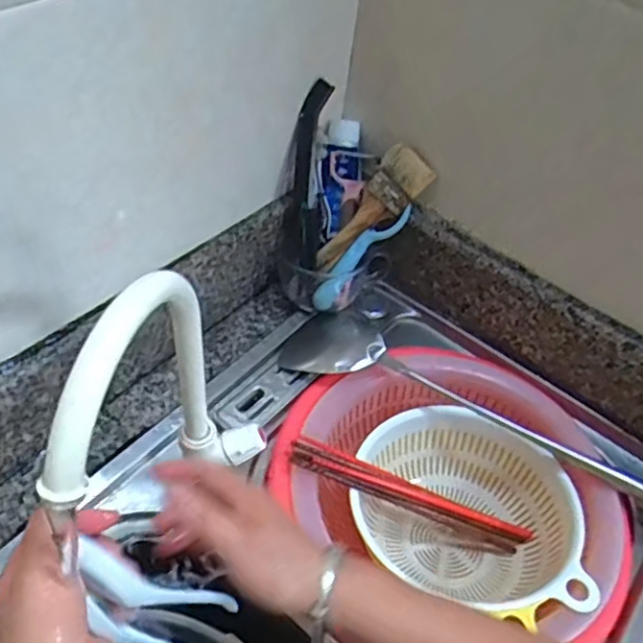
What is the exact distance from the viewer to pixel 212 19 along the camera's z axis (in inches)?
19.78

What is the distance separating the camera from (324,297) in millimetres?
705

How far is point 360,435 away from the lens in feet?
2.25

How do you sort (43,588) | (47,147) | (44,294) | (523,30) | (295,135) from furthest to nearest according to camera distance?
(295,135) > (523,30) > (44,294) > (47,147) > (43,588)

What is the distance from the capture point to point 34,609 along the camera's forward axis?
0.34 m

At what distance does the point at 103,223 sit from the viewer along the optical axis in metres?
0.52

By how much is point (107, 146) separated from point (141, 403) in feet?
0.85

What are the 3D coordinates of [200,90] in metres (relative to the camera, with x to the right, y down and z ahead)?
(-0.098, -0.187, 0.529)

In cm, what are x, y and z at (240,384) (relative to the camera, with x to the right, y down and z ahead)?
(-8.1, 6.2, 64.8)

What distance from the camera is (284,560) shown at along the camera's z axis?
0.40 metres

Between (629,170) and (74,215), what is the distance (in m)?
0.47

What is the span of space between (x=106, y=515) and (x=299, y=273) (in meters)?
0.35

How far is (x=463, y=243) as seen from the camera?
0.69 metres

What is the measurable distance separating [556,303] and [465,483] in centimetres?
21.0

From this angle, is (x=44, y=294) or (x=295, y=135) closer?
(x=44, y=294)

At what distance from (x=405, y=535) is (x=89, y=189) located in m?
0.44

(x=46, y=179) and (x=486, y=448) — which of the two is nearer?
(x=46, y=179)

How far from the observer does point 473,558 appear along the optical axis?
654mm

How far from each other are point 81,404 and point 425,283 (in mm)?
502

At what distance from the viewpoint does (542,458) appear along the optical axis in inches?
24.85

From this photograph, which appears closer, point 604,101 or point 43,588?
point 43,588

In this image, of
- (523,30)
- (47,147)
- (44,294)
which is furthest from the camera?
(523,30)

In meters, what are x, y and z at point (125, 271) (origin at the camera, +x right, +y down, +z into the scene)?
(-0.172, -0.044, 0.571)
